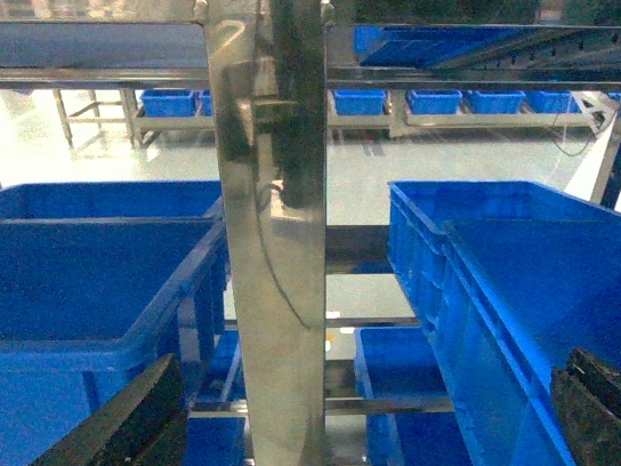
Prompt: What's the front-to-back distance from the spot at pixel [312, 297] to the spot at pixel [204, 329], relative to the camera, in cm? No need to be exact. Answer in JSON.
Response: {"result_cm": 33}

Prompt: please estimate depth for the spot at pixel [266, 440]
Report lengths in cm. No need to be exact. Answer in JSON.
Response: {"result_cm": 23}

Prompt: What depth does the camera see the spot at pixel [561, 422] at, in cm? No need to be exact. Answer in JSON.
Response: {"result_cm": 10}

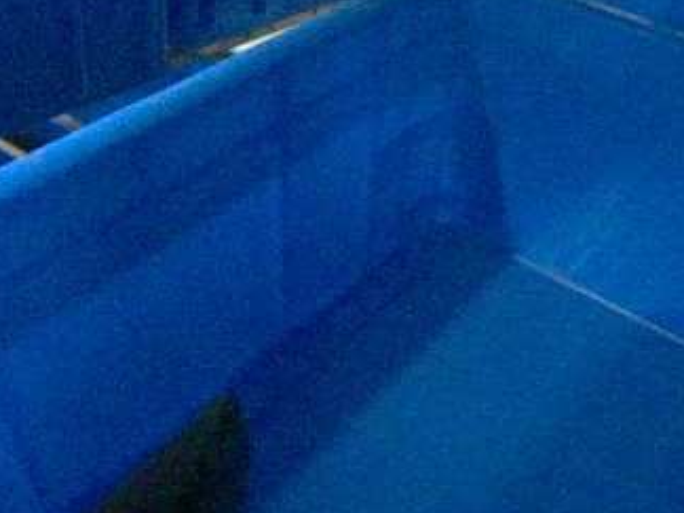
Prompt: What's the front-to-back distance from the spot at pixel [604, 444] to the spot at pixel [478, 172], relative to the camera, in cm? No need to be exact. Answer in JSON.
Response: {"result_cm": 8}

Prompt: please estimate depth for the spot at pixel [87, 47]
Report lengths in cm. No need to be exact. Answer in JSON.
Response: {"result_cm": 63}

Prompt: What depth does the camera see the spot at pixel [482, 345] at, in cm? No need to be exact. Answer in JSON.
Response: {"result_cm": 43}

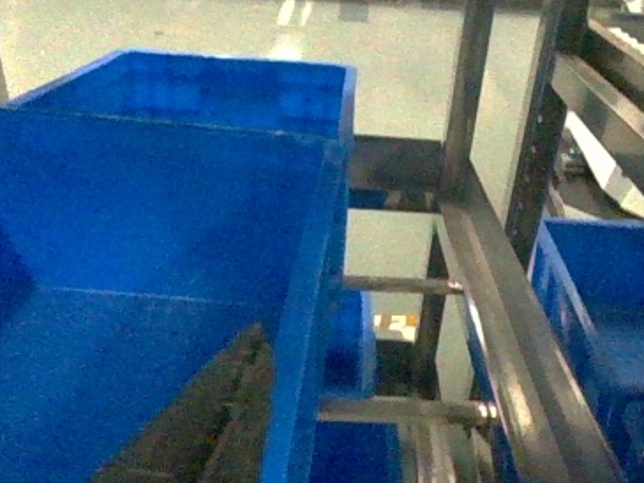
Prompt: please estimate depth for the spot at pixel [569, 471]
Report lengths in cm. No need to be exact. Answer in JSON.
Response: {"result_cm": 49}

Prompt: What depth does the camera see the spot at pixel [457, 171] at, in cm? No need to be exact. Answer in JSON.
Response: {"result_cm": 98}

